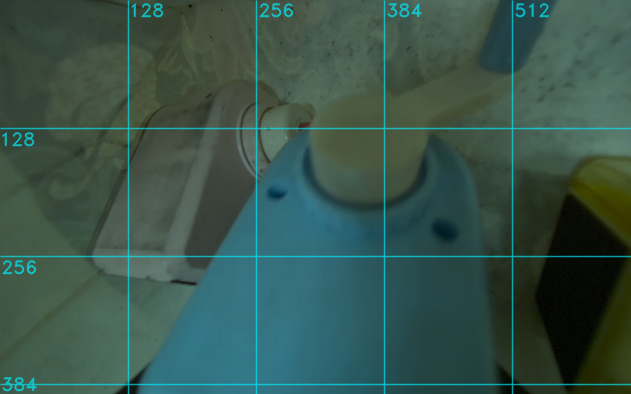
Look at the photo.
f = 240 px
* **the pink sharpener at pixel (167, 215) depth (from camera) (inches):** 3.5
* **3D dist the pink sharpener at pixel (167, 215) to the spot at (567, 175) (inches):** 5.5
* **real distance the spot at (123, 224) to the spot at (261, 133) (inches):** 2.5
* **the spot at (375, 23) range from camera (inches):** 3.2
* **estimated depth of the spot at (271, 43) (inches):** 4.2
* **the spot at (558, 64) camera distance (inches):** 2.6
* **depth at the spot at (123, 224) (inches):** 3.8
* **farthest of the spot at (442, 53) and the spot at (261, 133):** spot at (261, 133)
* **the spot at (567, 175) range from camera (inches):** 3.1
